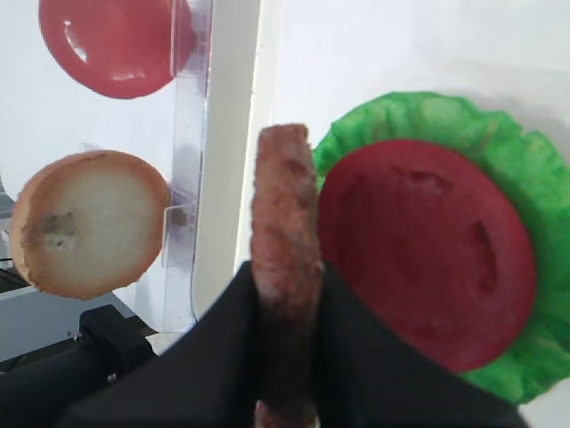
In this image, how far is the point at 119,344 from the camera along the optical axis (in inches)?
15.63

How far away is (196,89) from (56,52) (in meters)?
0.080

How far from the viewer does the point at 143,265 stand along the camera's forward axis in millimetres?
296

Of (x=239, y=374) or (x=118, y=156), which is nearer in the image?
(x=239, y=374)

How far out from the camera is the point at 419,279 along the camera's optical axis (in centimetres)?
15.1

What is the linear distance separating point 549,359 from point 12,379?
39.9cm

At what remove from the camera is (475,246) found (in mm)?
135

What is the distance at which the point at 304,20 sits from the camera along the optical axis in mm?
208

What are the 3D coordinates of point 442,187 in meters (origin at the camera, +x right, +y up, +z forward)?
(0.050, 0.004, 0.140)

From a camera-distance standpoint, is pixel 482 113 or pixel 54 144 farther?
pixel 54 144

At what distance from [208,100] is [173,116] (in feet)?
0.256

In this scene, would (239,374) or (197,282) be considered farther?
(197,282)

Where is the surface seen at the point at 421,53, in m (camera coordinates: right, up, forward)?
(0.052, 0.058, 0.171)

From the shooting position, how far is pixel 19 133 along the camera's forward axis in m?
0.521

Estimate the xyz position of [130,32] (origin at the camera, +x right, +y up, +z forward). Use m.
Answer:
(-0.083, 0.088, 0.230)

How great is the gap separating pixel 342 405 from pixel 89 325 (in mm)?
419

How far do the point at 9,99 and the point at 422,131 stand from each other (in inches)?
21.50

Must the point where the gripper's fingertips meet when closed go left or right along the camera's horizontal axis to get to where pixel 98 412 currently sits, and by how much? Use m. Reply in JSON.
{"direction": "left", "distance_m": 0.023}

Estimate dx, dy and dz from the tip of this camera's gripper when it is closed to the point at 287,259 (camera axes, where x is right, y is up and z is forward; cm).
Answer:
(0.0, 1.3, -3.1)

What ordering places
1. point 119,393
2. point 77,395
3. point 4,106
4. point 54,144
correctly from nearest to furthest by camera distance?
point 119,393, point 77,395, point 54,144, point 4,106

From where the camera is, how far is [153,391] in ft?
0.199

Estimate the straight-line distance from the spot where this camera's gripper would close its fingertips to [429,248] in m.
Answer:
0.055

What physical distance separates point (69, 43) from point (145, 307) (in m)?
0.226

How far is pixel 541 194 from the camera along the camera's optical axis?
0.129 m

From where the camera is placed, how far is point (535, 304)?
133mm

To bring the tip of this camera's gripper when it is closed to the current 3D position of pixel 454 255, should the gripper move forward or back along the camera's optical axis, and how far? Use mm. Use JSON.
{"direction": "forward", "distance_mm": 18}

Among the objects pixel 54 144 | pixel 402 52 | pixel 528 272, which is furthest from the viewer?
pixel 54 144
